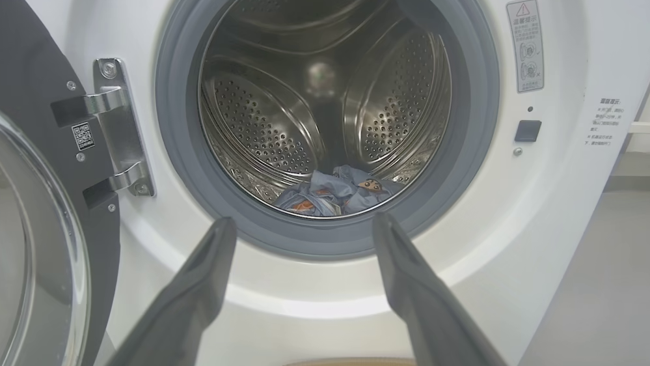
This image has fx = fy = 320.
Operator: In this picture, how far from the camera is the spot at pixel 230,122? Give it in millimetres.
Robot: 687 millimetres
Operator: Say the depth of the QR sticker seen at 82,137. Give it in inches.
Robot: 10 inches
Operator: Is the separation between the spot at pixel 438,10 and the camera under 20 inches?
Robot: yep
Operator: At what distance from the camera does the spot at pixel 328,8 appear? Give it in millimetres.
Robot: 597 millimetres
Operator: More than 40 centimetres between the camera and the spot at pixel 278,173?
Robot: yep
